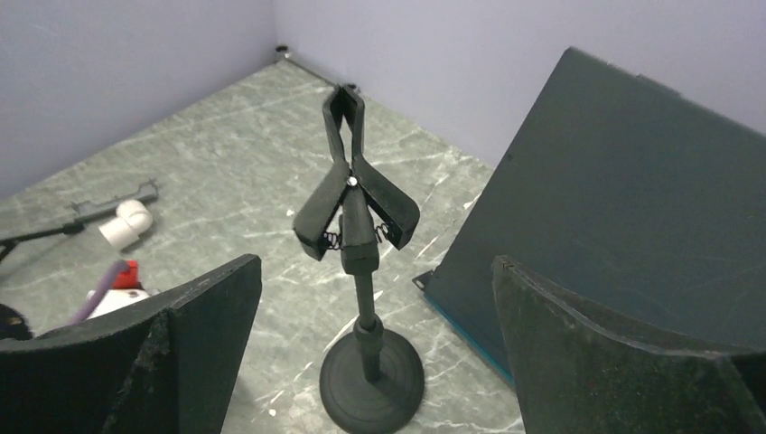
If you want to line up with the clip @ (348, 193), is it a left or a right move? Tell me briefly.

Should be left.

If you want to line up with the stand @ (370, 374), is it a left or a right move? Tell me briefly.

Should be left.

What forward distance along the gripper's axis separates the fingertips from the stand @ (370, 374)? Tell me briefly.

About 4.5 centimetres.

